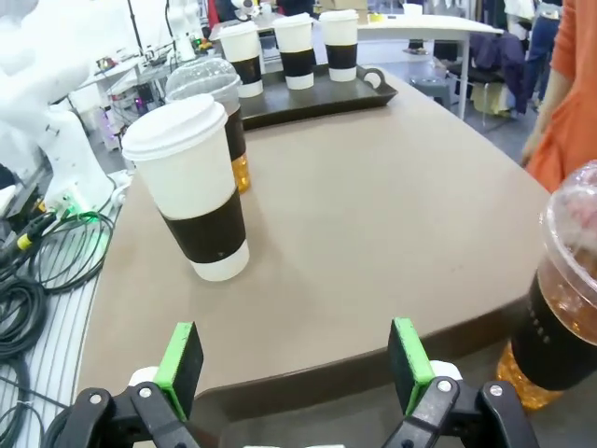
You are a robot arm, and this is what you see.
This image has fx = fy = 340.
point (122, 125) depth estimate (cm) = 245.5
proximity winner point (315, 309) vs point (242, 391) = point (242, 391)
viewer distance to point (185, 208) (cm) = 26.3
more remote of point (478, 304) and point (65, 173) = point (65, 173)
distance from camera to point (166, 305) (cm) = 31.7
